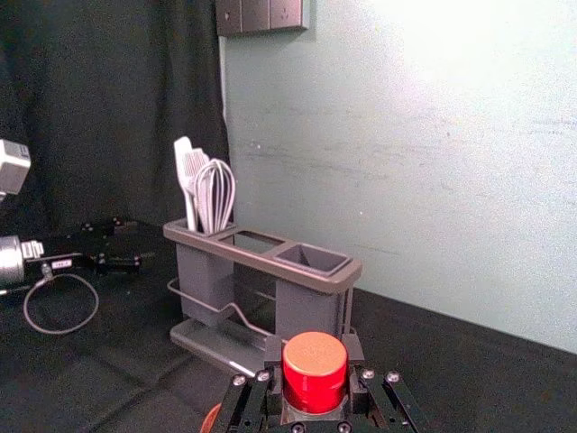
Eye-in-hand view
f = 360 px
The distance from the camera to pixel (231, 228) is forty-two centimetres.
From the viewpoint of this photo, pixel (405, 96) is seventy-seven centimetres away.
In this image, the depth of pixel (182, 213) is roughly one hundred five centimetres.
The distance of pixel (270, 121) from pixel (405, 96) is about thirty-six centimetres.
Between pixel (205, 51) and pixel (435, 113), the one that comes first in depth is pixel (435, 113).
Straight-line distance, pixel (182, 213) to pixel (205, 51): forty-five centimetres.
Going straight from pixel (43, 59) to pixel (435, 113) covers eighty-four centimetres.
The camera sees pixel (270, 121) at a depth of ninety-seven centimetres.
